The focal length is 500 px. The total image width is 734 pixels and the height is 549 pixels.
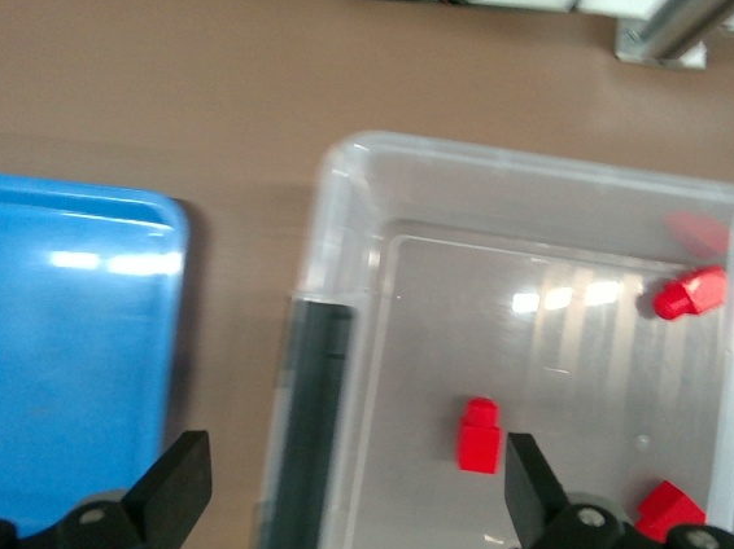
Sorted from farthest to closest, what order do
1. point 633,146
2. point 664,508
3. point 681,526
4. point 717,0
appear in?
point 633,146 → point 664,508 → point 717,0 → point 681,526

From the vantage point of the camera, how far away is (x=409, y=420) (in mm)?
446

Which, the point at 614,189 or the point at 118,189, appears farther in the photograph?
the point at 118,189

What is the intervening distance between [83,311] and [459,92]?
0.398m

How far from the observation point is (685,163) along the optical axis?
17.49 inches

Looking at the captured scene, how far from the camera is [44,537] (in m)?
0.108

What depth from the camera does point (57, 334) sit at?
18.37 inches

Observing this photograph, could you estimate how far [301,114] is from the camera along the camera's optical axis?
0.465 meters

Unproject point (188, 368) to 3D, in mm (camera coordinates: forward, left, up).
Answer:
(460, 160, -85)

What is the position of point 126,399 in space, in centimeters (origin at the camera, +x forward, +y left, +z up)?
(46.1, 21.6, -11.3)

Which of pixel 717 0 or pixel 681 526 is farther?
pixel 717 0

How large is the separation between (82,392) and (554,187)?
43.6cm

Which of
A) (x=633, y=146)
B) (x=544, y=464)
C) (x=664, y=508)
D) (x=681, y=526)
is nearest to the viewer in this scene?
(x=681, y=526)

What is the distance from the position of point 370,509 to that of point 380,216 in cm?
26.0

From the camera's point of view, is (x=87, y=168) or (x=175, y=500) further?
(x=87, y=168)

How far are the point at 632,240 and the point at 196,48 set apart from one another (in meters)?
0.423

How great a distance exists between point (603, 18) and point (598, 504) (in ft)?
1.588

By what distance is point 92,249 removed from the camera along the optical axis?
468 mm

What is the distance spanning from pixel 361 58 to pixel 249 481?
399 millimetres

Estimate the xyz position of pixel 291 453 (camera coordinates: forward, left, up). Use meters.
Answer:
(0.283, 0.042, -0.100)

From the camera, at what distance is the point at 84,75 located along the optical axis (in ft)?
1.567

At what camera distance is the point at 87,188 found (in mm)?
441

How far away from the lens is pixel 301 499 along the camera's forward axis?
0.283 metres
